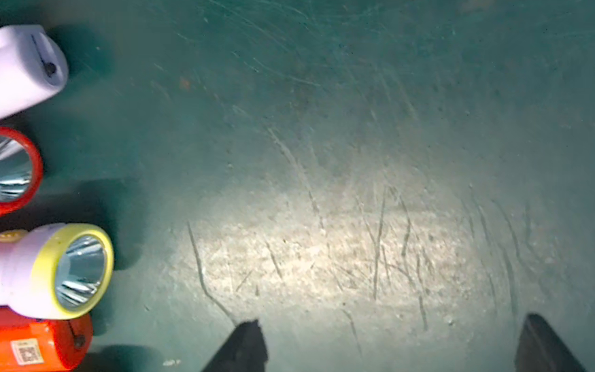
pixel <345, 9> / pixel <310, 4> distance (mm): 19
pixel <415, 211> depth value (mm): 251
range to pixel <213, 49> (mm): 257
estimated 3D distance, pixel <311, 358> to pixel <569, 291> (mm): 153
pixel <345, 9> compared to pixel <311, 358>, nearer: pixel <345, 9>
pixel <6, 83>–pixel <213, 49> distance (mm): 103
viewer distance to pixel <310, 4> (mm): 235
